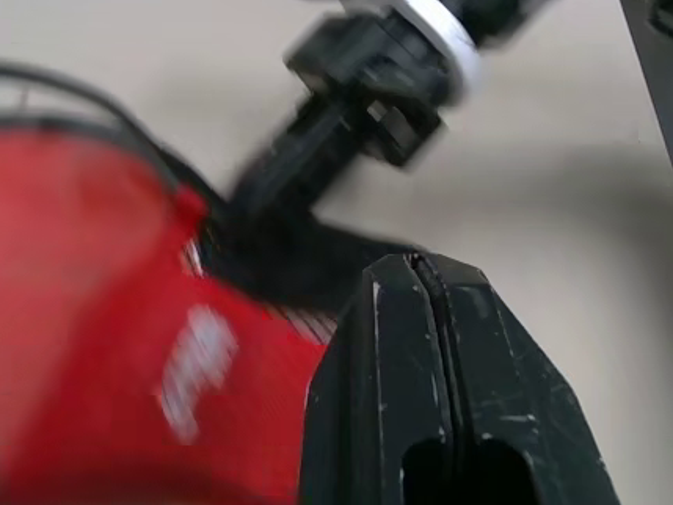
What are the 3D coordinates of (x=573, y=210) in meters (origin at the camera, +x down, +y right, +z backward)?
(-0.021, 0.121, -0.309)

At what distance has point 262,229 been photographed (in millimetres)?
230

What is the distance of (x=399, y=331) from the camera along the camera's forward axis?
7.1cm

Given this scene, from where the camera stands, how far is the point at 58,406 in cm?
18.6

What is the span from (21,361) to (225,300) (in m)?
0.064

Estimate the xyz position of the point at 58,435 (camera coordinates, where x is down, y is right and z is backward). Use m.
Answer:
(0.053, -0.080, -0.183)

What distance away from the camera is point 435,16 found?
215 mm

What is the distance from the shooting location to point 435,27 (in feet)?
0.703

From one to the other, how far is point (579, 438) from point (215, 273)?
169 millimetres

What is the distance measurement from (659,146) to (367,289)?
0.343 m

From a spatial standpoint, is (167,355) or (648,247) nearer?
(167,355)

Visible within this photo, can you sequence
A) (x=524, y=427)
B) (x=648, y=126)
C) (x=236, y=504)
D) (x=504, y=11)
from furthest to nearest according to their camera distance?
1. (x=648, y=126)
2. (x=504, y=11)
3. (x=236, y=504)
4. (x=524, y=427)

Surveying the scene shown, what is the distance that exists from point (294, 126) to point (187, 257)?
6.6 centimetres

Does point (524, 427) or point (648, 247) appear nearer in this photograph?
point (524, 427)

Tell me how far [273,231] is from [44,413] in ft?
0.313

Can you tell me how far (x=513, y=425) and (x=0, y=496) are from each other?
0.563 ft

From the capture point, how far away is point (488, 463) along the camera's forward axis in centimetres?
6.2

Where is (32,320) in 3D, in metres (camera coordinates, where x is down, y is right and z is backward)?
(0.021, -0.096, -0.199)

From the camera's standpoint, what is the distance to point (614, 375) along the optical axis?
9.60 inches

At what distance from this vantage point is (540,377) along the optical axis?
67mm

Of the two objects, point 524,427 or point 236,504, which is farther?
point 236,504

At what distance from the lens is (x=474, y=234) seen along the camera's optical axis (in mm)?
290

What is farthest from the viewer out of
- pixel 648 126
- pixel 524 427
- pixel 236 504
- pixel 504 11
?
pixel 648 126
